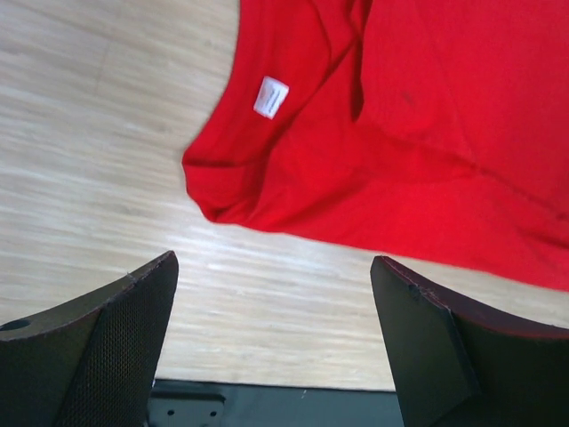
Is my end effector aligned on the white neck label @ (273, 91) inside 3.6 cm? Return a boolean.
true
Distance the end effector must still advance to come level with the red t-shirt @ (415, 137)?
17.0 cm
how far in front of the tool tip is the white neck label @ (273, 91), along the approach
15.5 cm
